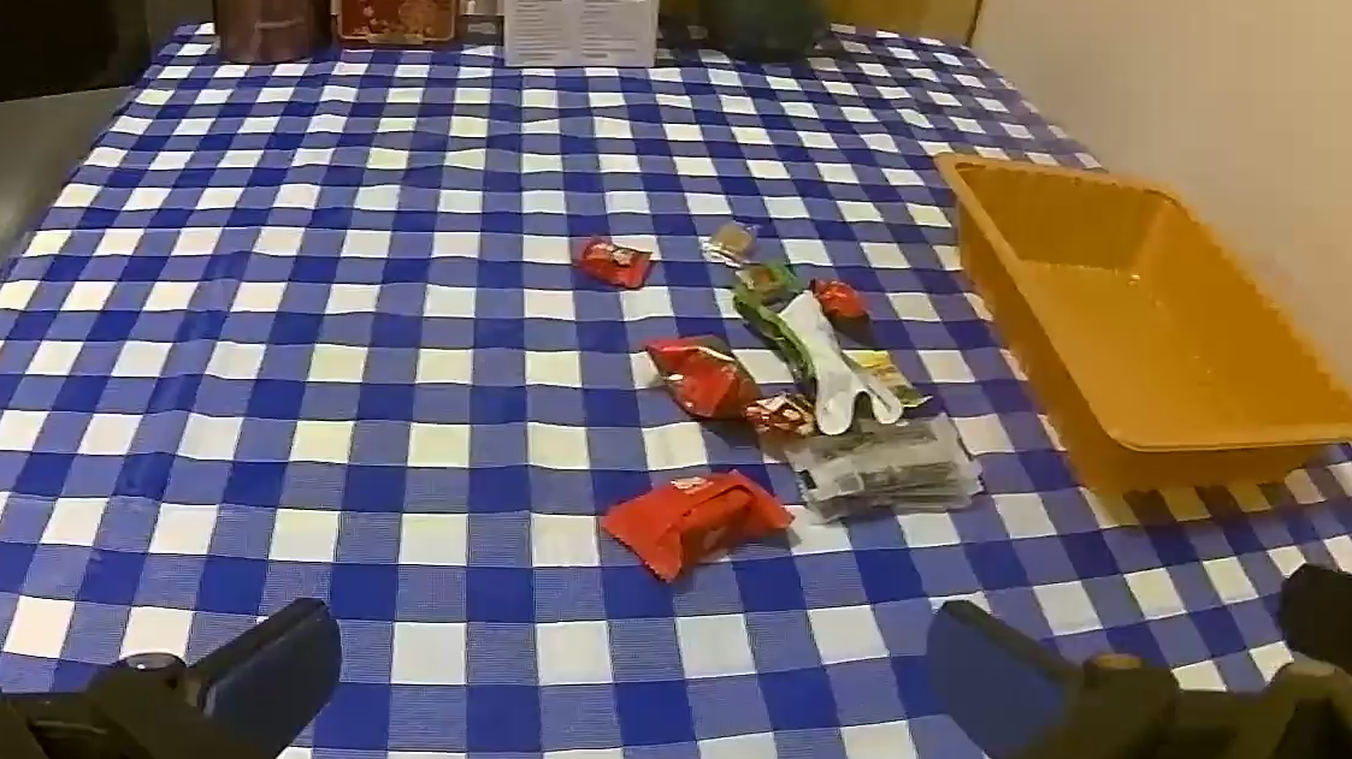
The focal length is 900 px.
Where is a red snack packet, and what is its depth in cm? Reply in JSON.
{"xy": [682, 521], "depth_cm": 36.2}
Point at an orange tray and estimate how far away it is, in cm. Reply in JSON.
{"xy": [1163, 363], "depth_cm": 52.0}
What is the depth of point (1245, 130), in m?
0.560
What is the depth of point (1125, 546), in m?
0.396
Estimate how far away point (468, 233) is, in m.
0.551
